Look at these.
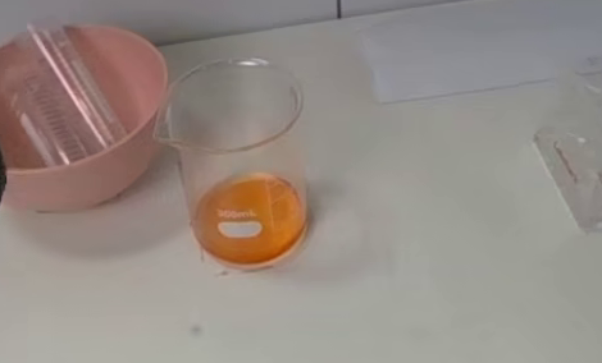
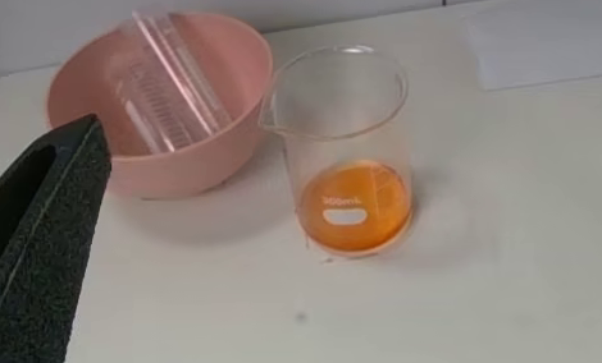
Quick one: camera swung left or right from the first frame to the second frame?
left
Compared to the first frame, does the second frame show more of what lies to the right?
no
